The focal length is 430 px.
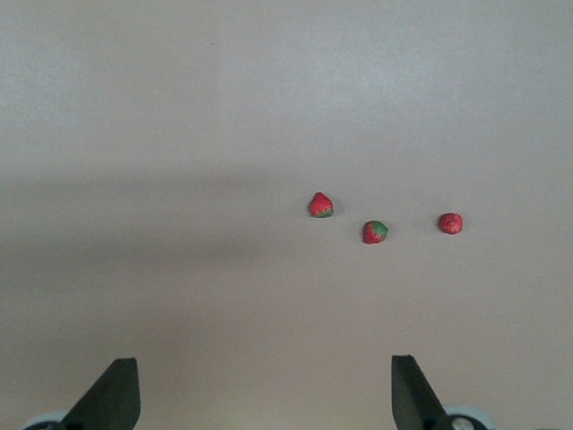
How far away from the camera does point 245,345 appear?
0.682m

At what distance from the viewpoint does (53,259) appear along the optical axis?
65.9 cm

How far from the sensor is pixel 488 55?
575 mm

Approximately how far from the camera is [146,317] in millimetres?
676

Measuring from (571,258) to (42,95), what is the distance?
0.810 metres

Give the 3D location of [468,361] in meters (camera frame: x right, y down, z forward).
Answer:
(0.289, 0.233, 0.680)

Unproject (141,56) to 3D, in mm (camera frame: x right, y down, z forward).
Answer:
(-200, -219, 588)

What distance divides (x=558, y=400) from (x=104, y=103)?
84.1 cm

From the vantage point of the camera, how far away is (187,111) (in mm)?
604

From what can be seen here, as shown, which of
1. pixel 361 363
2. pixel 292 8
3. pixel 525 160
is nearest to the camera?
pixel 292 8

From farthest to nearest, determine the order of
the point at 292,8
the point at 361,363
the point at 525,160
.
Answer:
the point at 361,363 > the point at 525,160 > the point at 292,8

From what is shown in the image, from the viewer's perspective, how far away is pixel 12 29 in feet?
1.920

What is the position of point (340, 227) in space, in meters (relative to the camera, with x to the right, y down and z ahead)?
(0.080, 0.018, 0.636)

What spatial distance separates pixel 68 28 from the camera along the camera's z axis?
1.912ft

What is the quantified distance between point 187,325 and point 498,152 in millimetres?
532

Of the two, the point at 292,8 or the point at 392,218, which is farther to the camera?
the point at 392,218

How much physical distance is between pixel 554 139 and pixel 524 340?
314 millimetres

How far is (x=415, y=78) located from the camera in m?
0.585

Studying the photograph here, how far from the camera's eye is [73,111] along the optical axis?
60.8 cm

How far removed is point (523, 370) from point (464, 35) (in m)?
0.525

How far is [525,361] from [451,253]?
0.737ft

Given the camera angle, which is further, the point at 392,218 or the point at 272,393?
the point at 272,393

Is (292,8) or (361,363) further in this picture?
(361,363)
